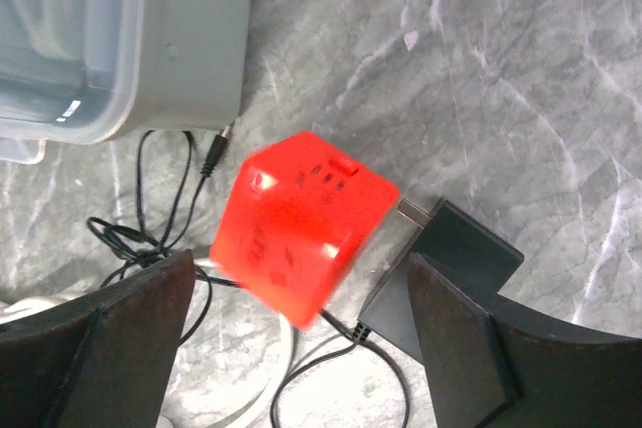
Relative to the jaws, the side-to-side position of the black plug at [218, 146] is 5 centimetres left.
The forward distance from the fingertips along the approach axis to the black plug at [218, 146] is 10 centimetres.
